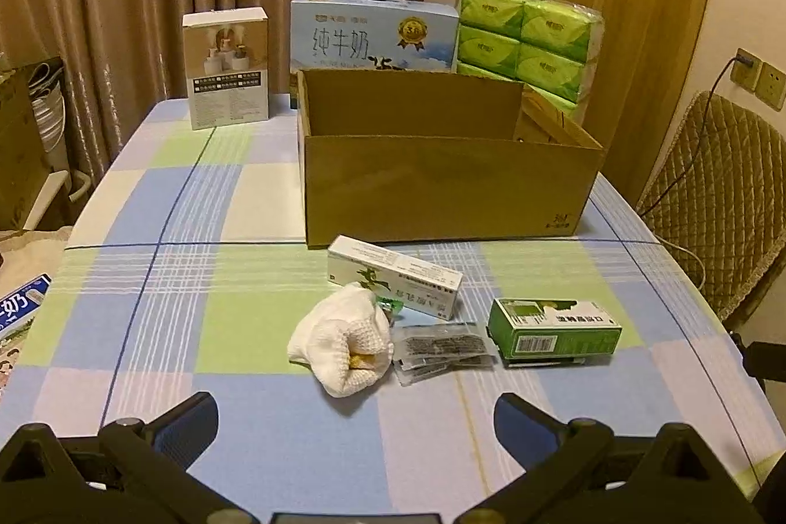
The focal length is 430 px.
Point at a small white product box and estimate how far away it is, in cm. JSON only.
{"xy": [427, 288], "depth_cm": 38.3}
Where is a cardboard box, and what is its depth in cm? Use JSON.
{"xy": [405, 156], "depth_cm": 39.1}
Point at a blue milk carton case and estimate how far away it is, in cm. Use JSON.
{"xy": [383, 31], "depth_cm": 60.5}
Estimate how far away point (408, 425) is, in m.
0.315
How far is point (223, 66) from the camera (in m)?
0.585
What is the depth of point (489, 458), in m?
0.296
